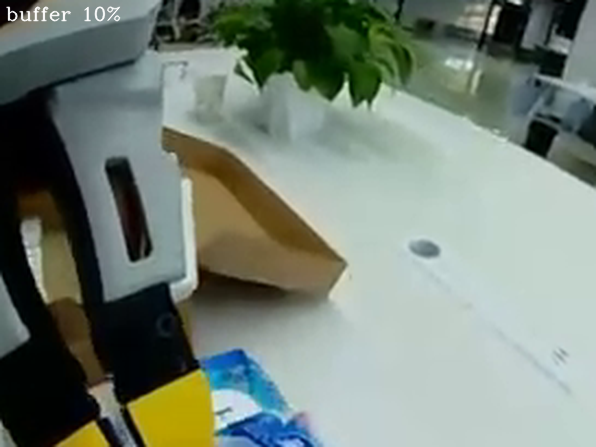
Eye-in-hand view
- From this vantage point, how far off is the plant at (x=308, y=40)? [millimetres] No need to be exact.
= 753
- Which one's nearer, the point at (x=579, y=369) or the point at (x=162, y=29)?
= point at (x=579, y=369)
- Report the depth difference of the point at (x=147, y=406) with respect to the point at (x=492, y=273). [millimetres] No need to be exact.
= -421
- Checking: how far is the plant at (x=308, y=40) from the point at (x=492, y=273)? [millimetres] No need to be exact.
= 496
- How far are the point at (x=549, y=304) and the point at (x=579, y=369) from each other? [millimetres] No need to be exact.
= 106
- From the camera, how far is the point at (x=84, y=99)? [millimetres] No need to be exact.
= 105
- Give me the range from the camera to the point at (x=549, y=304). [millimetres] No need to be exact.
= 470
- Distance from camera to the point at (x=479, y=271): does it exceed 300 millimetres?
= Yep
